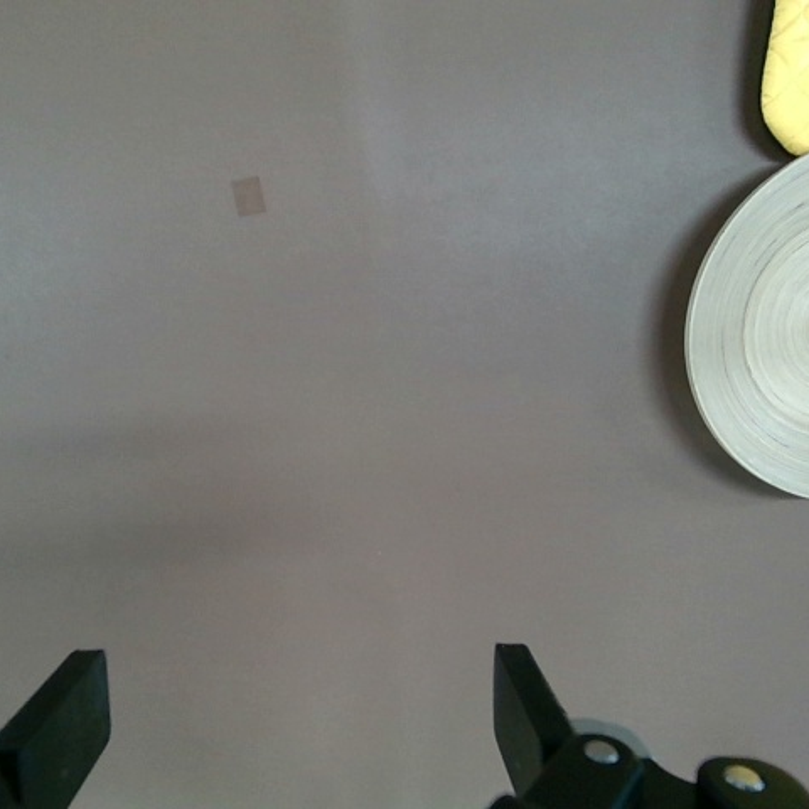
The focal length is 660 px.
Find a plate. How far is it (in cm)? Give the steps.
Position in the image: (784, 304)
Opposite edges: (782, 169), (782, 489)
Apparent size = 489 - 169 = 320 px
Physical size ~ 26.3 cm
Distance from the camera = focal length * physical size / apparent size = 660 * 26.3 / 320 = 54.2 cm
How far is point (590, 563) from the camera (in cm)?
59.6
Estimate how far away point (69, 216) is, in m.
0.54
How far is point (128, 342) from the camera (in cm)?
56.1
